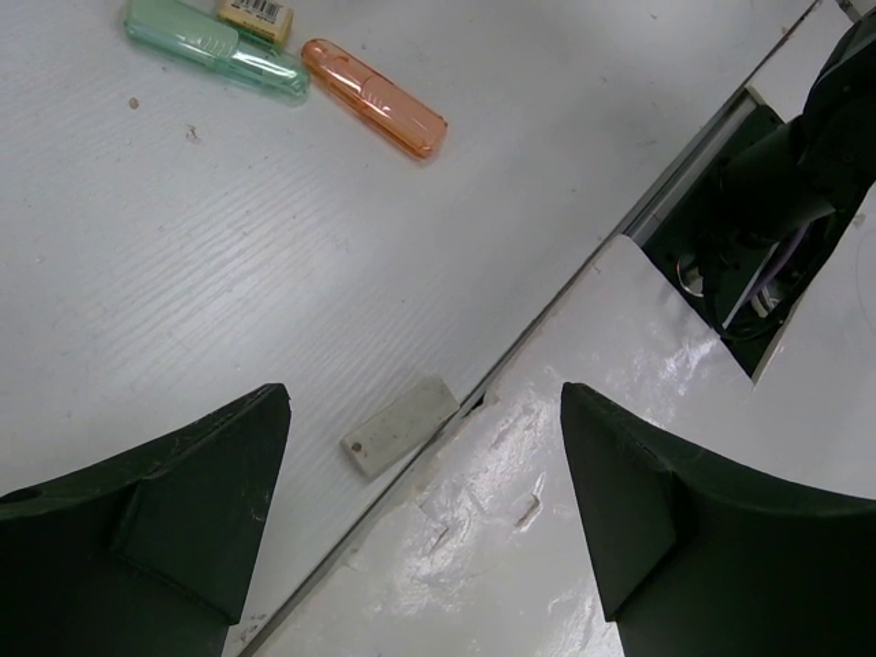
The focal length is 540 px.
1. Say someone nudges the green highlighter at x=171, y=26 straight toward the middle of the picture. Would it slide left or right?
Right
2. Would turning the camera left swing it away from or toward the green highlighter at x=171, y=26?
Toward
